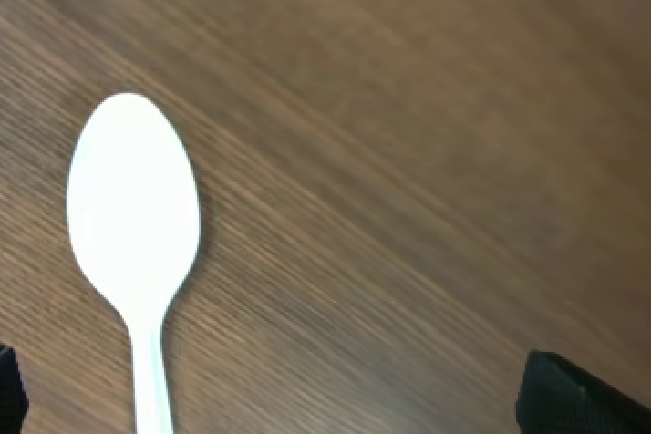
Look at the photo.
> Please say if the white spoon is on the left or right of the tool. Return JSON.
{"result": "left"}
> How far is the white spoon from where the picture was taken? (in cm) Return JSON.
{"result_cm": 18.2}
